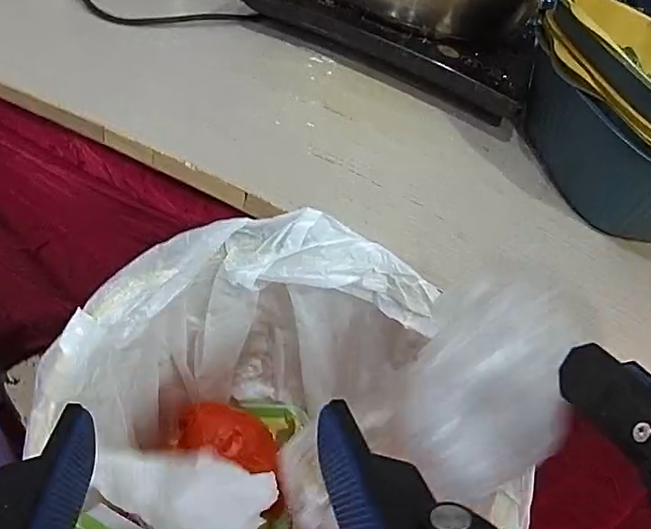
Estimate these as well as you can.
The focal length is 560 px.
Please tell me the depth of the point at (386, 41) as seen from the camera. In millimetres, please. 455 mm
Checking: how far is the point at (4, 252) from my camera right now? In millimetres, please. 700 mm
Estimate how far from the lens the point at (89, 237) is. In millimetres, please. 614 mm
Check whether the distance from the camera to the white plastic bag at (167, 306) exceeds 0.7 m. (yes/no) no
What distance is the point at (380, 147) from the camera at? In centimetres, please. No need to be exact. 41 cm
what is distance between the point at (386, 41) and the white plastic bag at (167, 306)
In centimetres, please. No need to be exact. 30 cm
